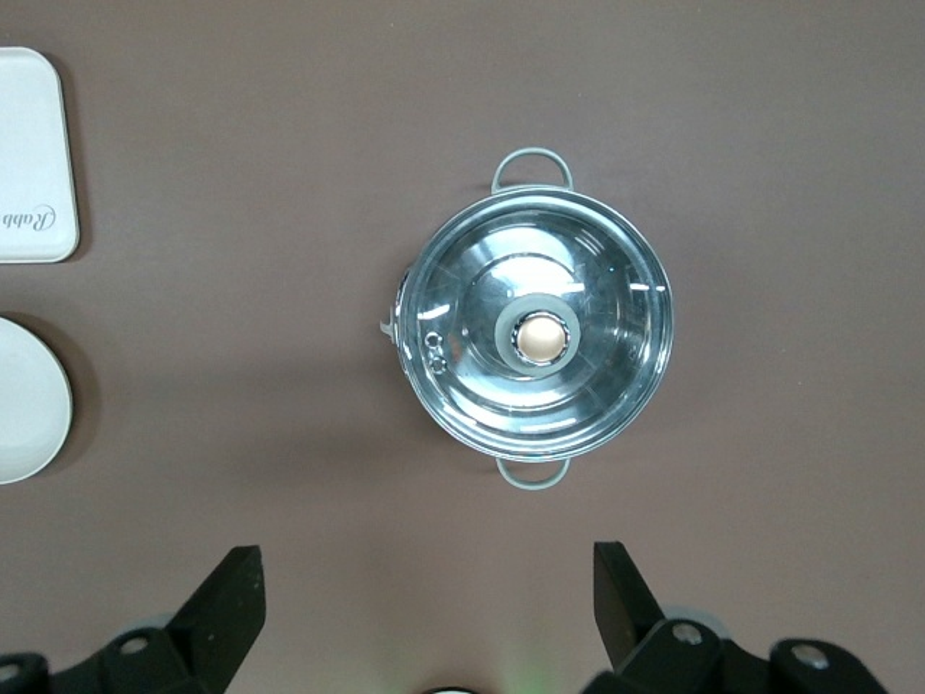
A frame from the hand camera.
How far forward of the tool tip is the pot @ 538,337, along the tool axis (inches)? 11 inches
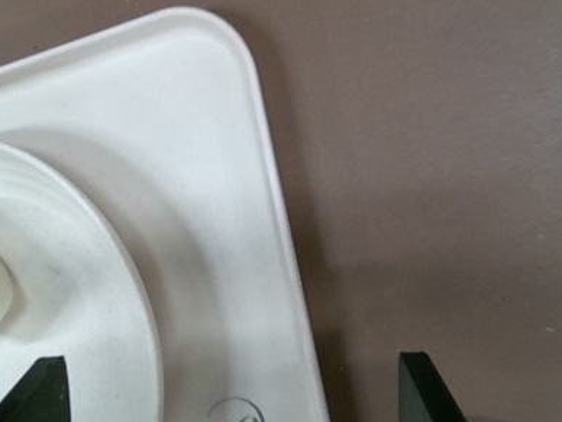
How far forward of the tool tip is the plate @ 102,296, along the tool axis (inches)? 3 inches
